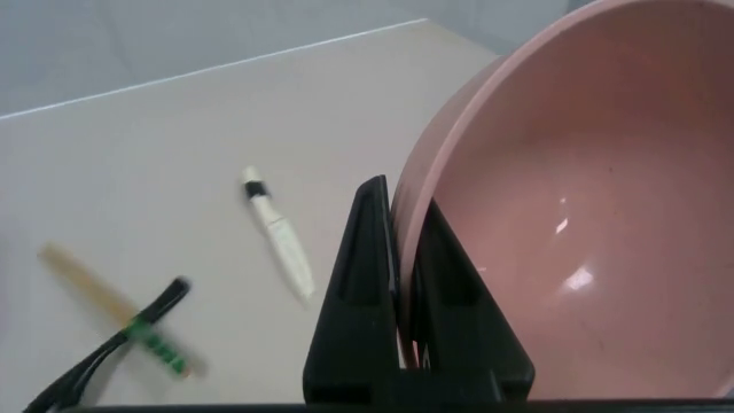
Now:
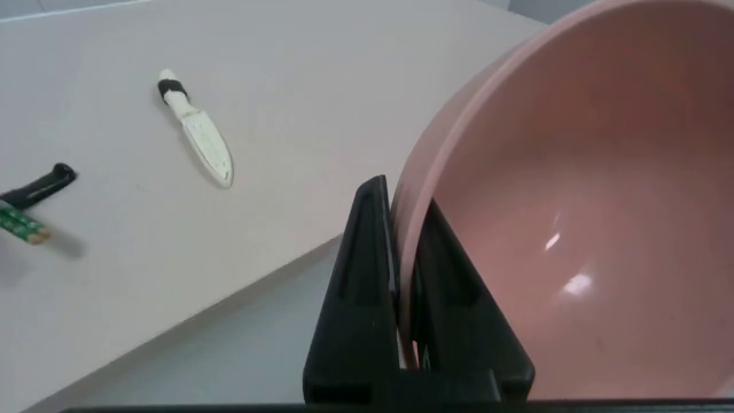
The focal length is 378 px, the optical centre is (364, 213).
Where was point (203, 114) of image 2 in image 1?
[286, 222]
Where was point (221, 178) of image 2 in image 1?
[307, 298]
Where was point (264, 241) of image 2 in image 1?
hidden
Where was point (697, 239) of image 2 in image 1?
out of view
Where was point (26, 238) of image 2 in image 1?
[175, 370]
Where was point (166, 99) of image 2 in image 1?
[253, 202]
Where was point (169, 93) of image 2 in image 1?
[256, 197]
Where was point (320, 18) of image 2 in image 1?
[376, 86]
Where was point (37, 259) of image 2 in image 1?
[175, 377]
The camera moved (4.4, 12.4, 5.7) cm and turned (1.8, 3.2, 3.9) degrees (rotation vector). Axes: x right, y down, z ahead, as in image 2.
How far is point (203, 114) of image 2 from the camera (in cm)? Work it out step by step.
Same point in image 1: (286, 222)
Lens distortion: small
Without the rotation = (286, 222) rotated by (-1.8, -3.2, -3.9) degrees = (265, 240)
Parallax in y = 240 - 114 = 126 px
Pixels from centre = 240 - 213 = 27 px
Depth = (focal length × move down - pixels from centre × move ahead) / parallax = (378 × 12.4 - 27 × 5.7) / 126 = (4687.2 - 153.9) / 126 = 4533.3 / 126 = 36.0 cm
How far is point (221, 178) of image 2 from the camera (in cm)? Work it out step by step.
Same point in image 1: (307, 298)
Lens distortion: small
Without the rotation = (307, 298) rotated by (-1.8, -3.2, -3.9) degrees = (291, 316)
Parallax in y = 316 - 178 = 138 px
Pixels from centre = 316 - 213 = 103 px
Depth = (focal length × move down - pixels from centre × move ahead) / parallax = (378 × 12.4 - 103 × 5.7) / 138 = (4687.2 - 587.1) / 138 = 4100.1 / 138 = 29.7 cm
